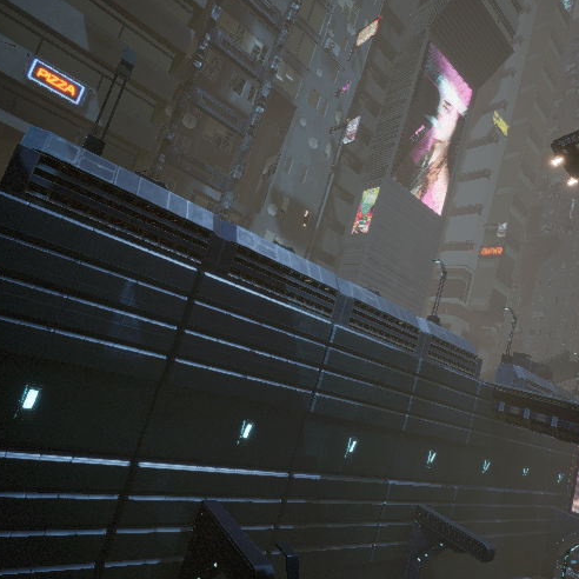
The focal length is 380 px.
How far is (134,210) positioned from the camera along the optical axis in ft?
36.3

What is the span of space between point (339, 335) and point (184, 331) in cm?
648

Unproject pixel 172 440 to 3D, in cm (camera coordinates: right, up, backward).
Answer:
(-367, -475, -1169)

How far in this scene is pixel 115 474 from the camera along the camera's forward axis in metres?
10.6

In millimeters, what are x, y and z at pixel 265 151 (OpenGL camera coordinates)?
(-1999, 11366, -31283)

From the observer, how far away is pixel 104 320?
1026 centimetres

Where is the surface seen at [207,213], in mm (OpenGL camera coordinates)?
(-2798, 2577, -12903)

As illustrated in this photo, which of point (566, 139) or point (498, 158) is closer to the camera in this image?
point (566, 139)

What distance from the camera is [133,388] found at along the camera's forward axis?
10969 millimetres

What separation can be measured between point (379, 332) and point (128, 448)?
11485 millimetres

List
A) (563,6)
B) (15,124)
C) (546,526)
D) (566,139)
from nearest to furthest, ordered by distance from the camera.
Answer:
(15,124) → (566,139) → (546,526) → (563,6)

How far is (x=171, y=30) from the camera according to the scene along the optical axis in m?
20.5

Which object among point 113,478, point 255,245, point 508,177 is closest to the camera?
point 113,478

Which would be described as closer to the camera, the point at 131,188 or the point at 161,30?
the point at 131,188

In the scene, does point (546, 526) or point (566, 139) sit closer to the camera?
point (566, 139)

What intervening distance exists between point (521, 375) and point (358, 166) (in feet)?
72.7

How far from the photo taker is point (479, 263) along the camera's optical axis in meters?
57.3

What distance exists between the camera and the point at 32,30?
17193 mm

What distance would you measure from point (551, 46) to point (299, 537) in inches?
3196

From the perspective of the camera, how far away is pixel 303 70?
29176mm

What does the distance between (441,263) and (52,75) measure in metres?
23.6

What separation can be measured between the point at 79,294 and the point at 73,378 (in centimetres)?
226

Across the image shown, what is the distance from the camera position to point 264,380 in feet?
43.8
